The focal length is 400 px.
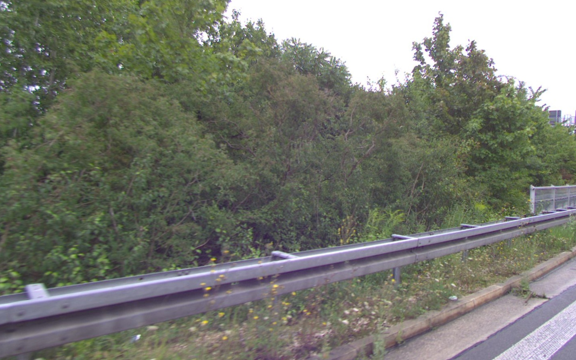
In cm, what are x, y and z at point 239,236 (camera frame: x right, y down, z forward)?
(-77, 88, 651)

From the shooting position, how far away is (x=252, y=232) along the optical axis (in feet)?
19.8

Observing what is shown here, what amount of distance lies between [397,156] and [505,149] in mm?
6803

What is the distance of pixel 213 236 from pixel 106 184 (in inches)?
65.5

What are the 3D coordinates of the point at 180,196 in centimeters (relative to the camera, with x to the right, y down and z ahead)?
(-177, 26, 667)

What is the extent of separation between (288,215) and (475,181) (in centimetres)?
879

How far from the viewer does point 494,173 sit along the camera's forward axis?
14721 millimetres

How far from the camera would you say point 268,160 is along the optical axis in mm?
6722

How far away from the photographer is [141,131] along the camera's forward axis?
572 centimetres

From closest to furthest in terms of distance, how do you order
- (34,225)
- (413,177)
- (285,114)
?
(34,225)
(285,114)
(413,177)

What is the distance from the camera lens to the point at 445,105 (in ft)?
47.9

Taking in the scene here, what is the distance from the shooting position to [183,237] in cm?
589

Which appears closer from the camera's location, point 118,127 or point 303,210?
point 118,127

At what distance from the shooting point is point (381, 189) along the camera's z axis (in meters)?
9.36

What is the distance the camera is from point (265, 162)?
6.71 m

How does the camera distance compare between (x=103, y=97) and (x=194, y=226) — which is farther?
(x=194, y=226)

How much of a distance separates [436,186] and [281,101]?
525 centimetres

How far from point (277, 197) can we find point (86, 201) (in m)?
2.91

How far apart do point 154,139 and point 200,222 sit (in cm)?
140

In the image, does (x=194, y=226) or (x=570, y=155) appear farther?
(x=570, y=155)

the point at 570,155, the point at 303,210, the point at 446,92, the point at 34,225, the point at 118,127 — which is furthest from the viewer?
the point at 570,155

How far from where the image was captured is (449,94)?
1610cm

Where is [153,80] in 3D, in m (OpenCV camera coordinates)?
(-2.67, -1.91, 8.06)
